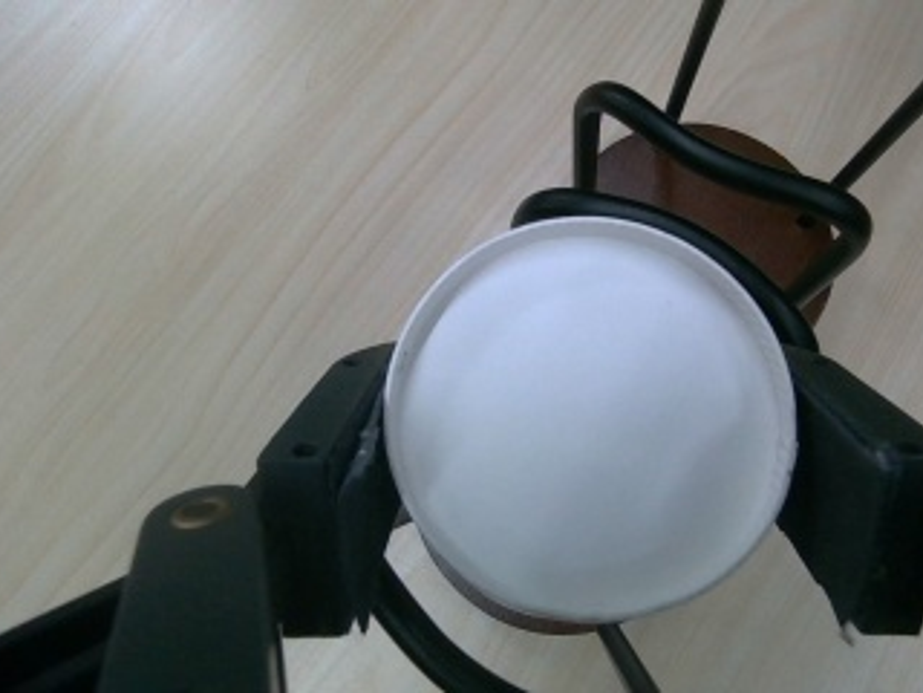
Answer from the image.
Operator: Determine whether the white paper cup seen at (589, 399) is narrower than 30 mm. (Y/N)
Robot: N
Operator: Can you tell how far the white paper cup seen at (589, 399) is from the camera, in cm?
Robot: 8 cm
